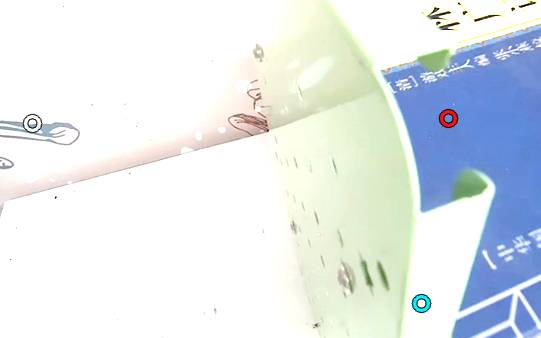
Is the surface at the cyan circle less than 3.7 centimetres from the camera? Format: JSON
{"answer": false}
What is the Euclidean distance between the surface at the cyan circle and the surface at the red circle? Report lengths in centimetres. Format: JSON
{"answer_cm": 7.5}
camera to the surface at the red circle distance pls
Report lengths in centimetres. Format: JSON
{"answer_cm": 13.4}
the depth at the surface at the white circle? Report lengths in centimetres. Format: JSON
{"answer_cm": 53.2}
